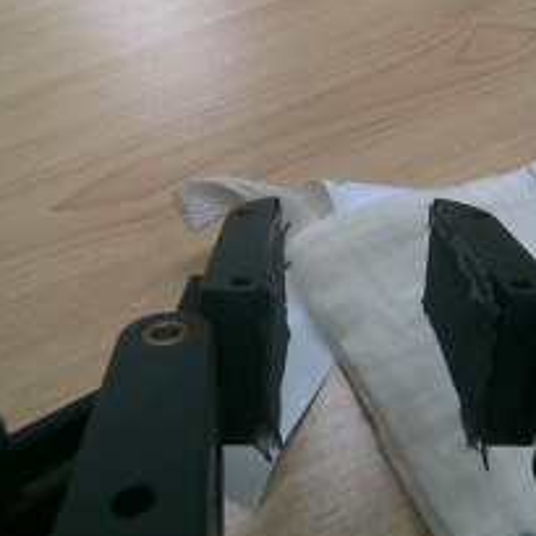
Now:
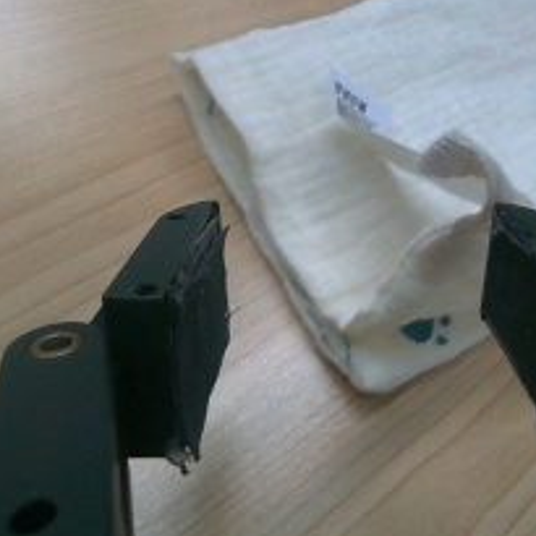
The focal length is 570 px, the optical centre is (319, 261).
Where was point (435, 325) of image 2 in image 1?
moved
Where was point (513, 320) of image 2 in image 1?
on the gripper
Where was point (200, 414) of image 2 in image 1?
on the gripper
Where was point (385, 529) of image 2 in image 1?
out of view
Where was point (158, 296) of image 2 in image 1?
on the gripper
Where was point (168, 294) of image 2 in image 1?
on the gripper
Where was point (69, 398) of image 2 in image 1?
on the gripper
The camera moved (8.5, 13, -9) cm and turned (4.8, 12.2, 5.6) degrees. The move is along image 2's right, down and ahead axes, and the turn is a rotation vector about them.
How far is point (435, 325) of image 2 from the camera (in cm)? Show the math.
Same point in image 1: it moved, so can't triangulate
Depth: about 14.6 cm
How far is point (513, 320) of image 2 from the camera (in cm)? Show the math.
Same point in image 1: it moves with the camera, so can't triangulate
Depth: about 9.8 cm
